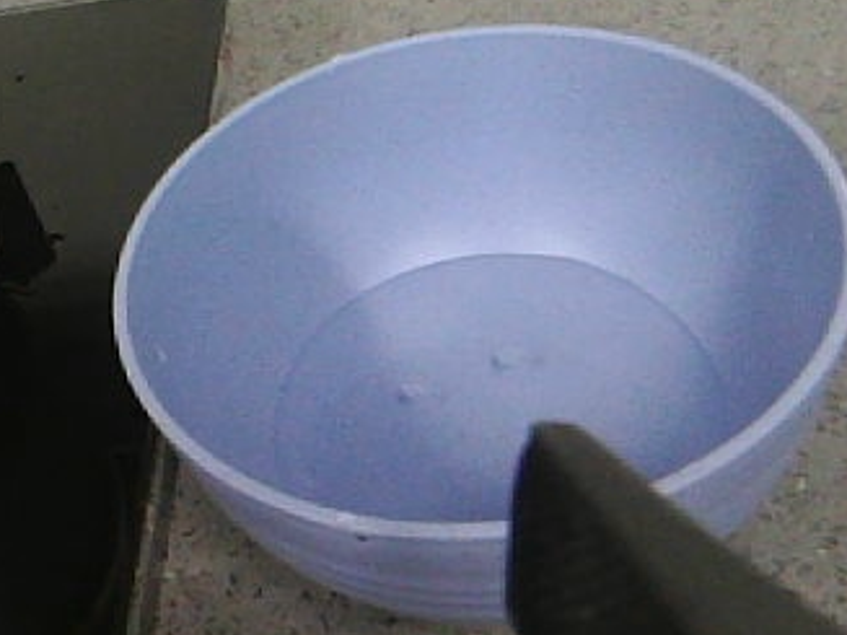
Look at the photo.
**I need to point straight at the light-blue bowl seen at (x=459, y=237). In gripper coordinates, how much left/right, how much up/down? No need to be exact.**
Move the gripper 6 cm to the right and 6 cm down.

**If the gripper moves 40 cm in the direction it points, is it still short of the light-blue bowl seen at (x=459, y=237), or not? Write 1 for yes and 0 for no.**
0

